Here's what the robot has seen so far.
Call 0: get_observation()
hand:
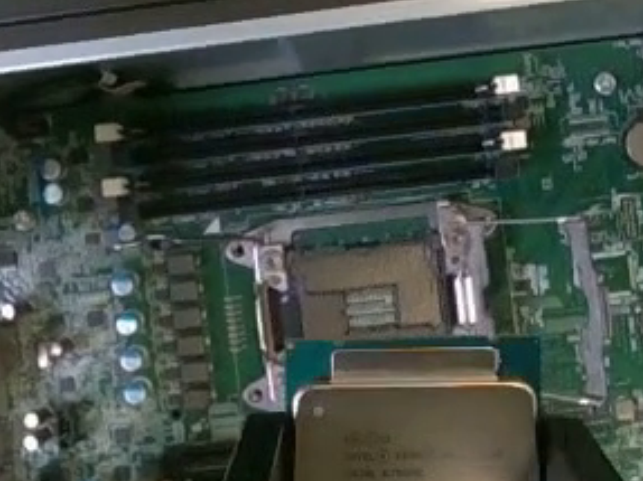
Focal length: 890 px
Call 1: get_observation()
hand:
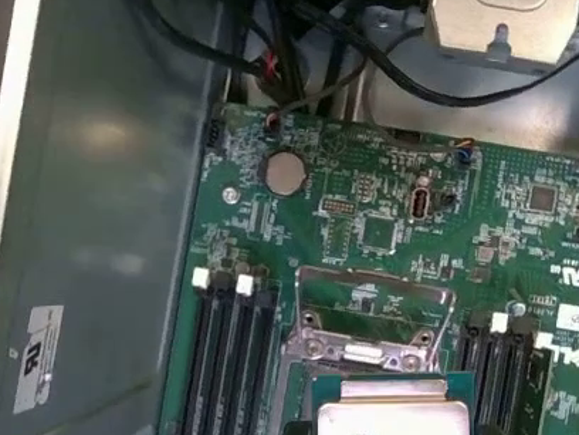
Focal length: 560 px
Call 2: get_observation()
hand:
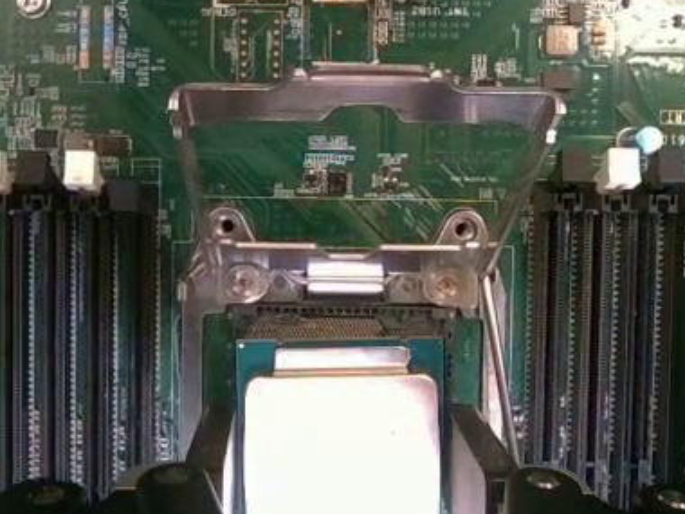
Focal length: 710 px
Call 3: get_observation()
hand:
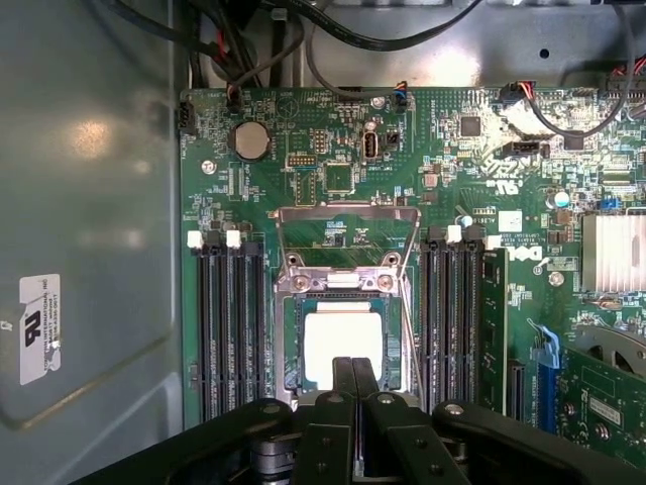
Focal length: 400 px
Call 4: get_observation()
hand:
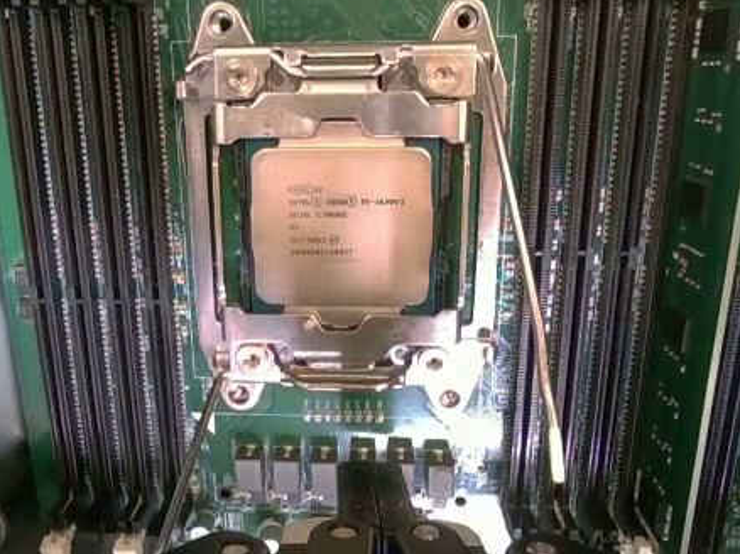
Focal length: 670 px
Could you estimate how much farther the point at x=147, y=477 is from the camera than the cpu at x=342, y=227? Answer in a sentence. The gap is 2.4cm.
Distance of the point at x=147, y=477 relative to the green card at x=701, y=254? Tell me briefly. Roughly 15.0cm in a straight line.
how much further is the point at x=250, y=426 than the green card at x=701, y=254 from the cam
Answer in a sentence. That's about 3.6cm.
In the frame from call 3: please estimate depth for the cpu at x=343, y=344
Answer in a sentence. The cpu at x=343, y=344 sits about 21.7cm away.
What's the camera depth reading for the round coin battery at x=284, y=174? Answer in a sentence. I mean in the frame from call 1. It's roughly 26.7cm from the lens.
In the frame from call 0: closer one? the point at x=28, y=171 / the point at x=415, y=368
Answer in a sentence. The point at x=415, y=368 sits closer.
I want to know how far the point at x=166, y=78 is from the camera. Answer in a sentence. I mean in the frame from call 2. The depth is 16.2cm.
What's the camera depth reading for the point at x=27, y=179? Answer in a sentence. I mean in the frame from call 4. I'd say 15.9cm.
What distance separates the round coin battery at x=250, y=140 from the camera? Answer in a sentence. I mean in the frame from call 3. The depth is 21.7cm.
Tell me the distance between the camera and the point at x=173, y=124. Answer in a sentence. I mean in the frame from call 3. I'd estimate 21.6cm.
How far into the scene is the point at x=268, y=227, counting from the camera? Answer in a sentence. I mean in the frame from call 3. I'd estimate 22.4cm.
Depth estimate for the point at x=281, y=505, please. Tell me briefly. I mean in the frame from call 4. Roughly 18.9cm.
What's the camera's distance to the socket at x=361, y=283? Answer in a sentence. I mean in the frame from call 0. It's roughly 33.4cm from the lens.
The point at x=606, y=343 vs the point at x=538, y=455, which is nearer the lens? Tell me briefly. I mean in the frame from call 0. The point at x=538, y=455.
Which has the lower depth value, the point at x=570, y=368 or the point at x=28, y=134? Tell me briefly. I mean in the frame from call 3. Should be the point at x=28, y=134.
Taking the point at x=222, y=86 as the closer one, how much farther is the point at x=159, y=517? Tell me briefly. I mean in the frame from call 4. 3.1cm, approximately.
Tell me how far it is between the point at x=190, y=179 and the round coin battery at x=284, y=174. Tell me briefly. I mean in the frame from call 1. Approximately 4.4cm.
